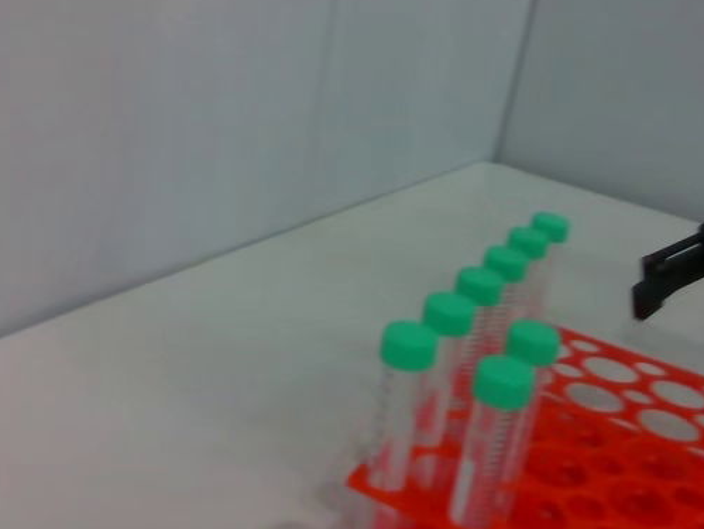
Q: Using depth, how far is the spot at <226, 226> from the spot at <614, 85>?
(A) 95 cm
(B) 49 cm
(C) 26 cm
A: (B) 49 cm
Q: How far off is the spot at <385, 294> from whoever took this picture?
(A) 279 cm
(B) 62 cm
(C) 131 cm
(D) 29 cm
A: (B) 62 cm
Q: Can you estimate how far the spot at <17, 490> is from the spot at <480, 30>?
(A) 29 cm
(B) 64 cm
A: (B) 64 cm
Q: Is the spot at <17, 490> less than 20 cm out from the lens?
(A) No
(B) Yes
A: (A) No
Q: Depth to the spot at <614, 85>, please.
(A) 188 cm
(B) 91 cm
A: (B) 91 cm
